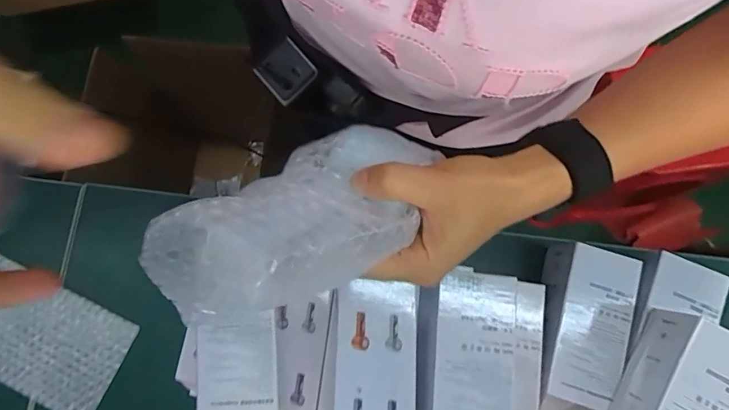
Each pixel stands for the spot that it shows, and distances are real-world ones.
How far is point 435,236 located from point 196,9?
1075 millimetres

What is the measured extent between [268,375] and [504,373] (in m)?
0.207

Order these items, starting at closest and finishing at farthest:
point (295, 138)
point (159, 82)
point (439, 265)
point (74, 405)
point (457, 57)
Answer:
point (457, 57), point (439, 265), point (74, 405), point (295, 138), point (159, 82)

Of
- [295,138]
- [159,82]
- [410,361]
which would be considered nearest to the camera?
[410,361]

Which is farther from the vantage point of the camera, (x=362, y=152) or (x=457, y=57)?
(x=362, y=152)

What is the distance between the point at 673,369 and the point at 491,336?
16.3cm

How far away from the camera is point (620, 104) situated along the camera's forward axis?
0.301 meters

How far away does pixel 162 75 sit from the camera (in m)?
1.033

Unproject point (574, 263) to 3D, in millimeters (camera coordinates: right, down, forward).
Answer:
(226, 63, 520)

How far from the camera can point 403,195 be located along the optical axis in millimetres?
252

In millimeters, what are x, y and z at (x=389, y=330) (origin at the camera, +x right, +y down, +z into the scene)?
(20, 112, 414)

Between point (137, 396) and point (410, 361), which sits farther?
point (137, 396)

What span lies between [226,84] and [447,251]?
1111 mm

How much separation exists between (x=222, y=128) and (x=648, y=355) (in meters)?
1.081

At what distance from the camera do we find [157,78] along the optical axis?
40.31 inches

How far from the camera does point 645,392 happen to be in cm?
45.1

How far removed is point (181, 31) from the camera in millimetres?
1056

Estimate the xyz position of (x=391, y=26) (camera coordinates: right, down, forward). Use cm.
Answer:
(1.1, -7.8, 19.6)

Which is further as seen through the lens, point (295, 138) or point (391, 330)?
point (295, 138)

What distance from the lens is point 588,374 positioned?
1.643 ft

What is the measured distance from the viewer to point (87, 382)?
0.498 m

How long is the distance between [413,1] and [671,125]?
0.646 ft

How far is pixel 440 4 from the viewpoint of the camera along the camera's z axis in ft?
0.582
